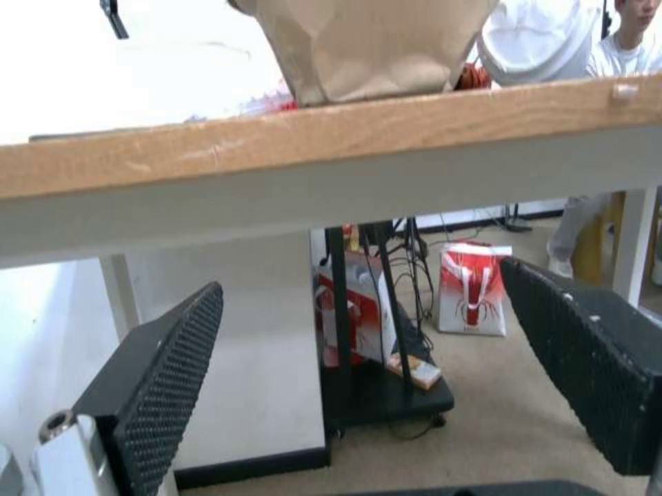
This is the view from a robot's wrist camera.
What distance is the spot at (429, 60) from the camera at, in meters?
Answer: 0.208 meters
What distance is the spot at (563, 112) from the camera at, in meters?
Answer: 0.172 meters
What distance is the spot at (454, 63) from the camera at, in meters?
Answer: 0.213 meters
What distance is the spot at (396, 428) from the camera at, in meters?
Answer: 1.074 meters
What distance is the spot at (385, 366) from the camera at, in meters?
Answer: 1.206 meters
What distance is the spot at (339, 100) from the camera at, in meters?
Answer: 0.213 meters
